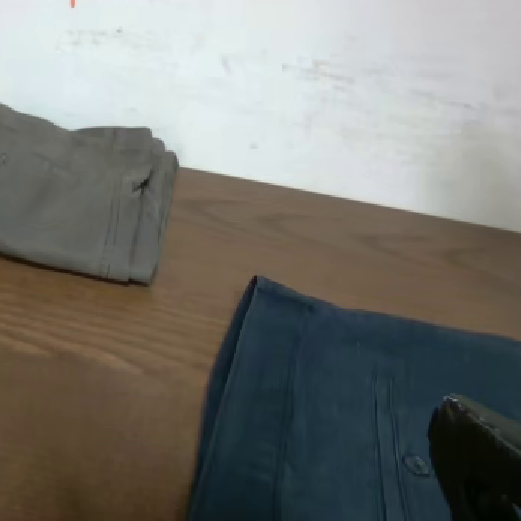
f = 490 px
<question>How much farther forward along the gripper's axis is the cloth at (x=9, y=183) than the fingertips, in cm? Round it. Spell it out.</question>
<answer>Thirty-four centimetres</answer>
<question>how far left-right is the cloth at (x=9, y=183) relative to the hand
(Unit: cm) Round it. Spell it out.</question>
<answer>Left seventeen centimetres</answer>
